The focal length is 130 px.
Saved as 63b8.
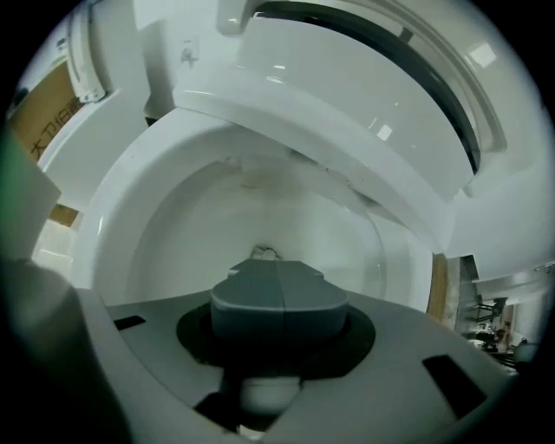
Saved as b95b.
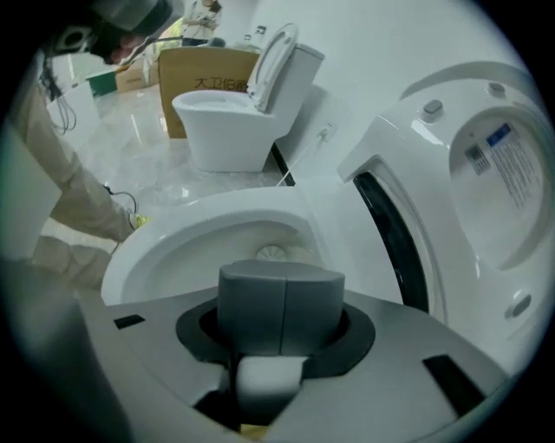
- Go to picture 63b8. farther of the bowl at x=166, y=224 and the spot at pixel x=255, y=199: The spot at pixel x=255, y=199
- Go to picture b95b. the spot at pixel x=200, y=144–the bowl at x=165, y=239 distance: 59.2cm
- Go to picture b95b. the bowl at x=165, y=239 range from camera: 16.2cm
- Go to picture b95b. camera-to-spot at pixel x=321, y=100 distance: 47.7cm
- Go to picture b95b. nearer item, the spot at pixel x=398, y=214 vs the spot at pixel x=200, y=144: The spot at pixel x=398, y=214
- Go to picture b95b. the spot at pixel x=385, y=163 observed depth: 16.7cm
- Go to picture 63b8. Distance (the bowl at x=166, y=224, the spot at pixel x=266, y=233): 17.8cm
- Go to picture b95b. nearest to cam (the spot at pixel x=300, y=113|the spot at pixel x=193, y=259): The spot at pixel x=193, y=259
